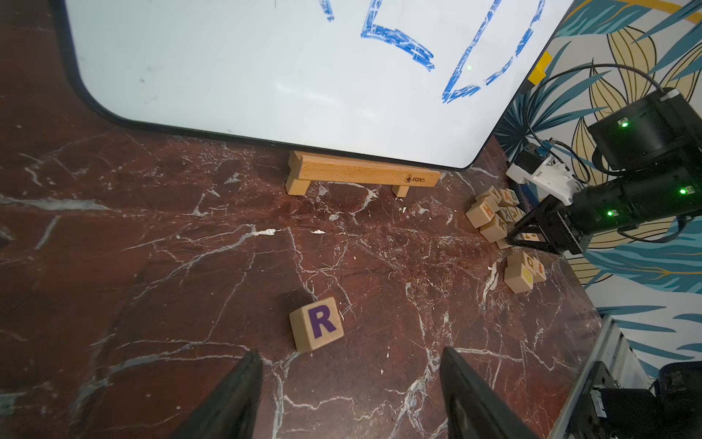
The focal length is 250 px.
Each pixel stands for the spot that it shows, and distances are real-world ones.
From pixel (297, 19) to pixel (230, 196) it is 14 centimeters.
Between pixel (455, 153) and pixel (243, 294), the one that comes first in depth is pixel (243, 294).
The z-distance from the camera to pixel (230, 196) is 22 centimeters.
